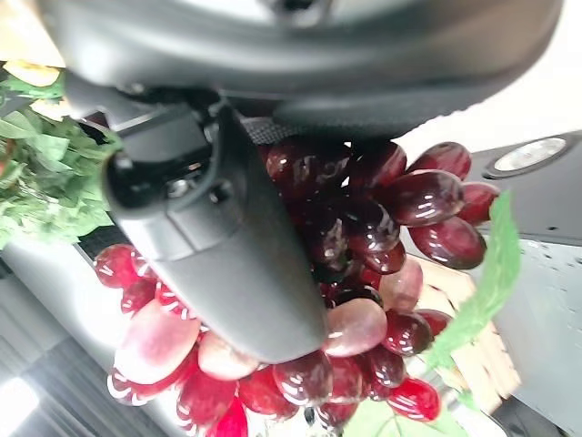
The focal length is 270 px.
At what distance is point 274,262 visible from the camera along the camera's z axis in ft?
0.23

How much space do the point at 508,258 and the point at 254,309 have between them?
5.04 inches

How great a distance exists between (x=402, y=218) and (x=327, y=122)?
0.159 feet

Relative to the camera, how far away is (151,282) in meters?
0.12

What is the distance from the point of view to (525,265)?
49.5 centimetres

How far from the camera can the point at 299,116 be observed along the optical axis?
0.07 m

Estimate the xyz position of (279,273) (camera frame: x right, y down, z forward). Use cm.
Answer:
(-0.3, 1.2, 7.1)

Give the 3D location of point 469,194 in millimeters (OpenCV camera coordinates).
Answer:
(82, -15, 125)

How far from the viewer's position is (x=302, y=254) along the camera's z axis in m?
0.08

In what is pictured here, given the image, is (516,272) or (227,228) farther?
(516,272)

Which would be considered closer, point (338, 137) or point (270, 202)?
point (270, 202)

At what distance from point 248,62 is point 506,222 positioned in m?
0.14

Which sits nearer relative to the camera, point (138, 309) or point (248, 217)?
point (248, 217)

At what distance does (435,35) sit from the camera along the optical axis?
0.04m

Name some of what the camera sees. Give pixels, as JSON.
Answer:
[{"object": "grapes", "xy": [364, 237]}]

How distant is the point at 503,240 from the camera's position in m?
0.12

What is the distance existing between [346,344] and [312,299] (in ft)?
0.11

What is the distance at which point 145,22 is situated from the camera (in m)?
0.04
